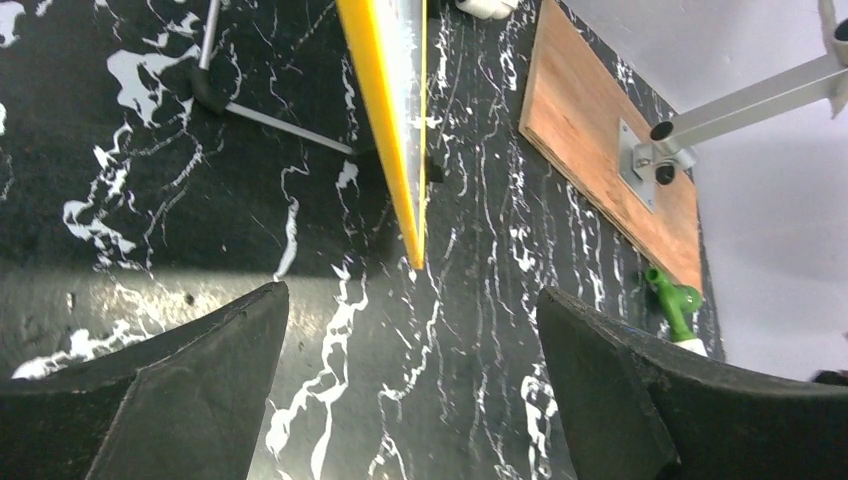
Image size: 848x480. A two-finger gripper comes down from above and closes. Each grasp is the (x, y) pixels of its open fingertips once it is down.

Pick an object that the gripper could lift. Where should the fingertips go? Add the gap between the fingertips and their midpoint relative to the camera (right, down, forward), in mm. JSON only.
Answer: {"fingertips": [[246, 143], [276, 103]], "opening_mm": 35, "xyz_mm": [-91, -72, 254]}

